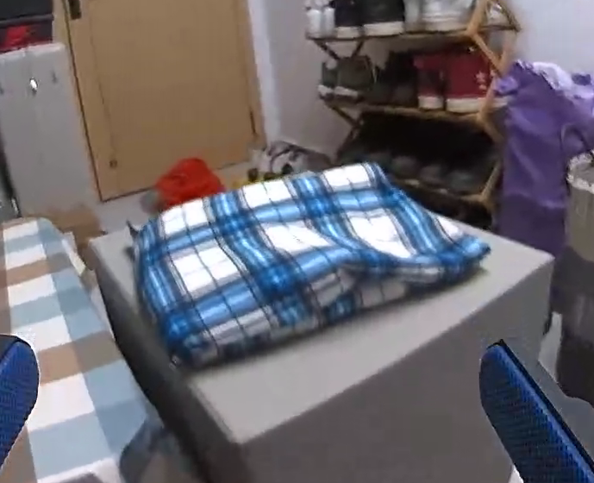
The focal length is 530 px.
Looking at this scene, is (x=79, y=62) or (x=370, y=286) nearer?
(x=370, y=286)

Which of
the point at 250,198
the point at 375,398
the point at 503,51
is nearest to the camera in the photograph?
the point at 375,398

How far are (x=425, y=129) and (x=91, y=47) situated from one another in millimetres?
1232

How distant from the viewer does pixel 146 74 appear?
6.249 feet

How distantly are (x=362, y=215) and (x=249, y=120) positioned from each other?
1.834m

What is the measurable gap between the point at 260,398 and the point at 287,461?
0.042 meters

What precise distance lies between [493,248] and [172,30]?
70.67 inches

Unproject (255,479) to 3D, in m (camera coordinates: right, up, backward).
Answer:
(-0.022, -0.140, -0.293)

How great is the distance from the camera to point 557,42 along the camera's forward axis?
1009mm

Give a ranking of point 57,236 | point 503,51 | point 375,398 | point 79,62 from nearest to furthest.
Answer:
point 375,398 < point 57,236 < point 503,51 < point 79,62

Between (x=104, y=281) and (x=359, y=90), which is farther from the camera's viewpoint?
(x=359, y=90)

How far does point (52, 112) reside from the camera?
4.602 ft

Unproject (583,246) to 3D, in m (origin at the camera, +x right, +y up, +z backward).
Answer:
(0.419, -0.015, -0.705)

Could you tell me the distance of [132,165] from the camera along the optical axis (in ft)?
6.521

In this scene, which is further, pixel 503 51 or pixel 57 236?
pixel 503 51

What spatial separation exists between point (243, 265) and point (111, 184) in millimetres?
1741

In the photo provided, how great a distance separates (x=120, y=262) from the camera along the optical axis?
0.531 metres

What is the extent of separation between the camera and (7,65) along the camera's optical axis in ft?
4.229

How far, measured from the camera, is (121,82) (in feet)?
6.106

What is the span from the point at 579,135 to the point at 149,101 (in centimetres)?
158.6

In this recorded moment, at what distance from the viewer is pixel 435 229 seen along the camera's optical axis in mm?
429

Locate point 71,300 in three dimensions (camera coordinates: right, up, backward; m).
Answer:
(-0.246, -0.069, -0.549)

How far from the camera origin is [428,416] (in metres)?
0.370
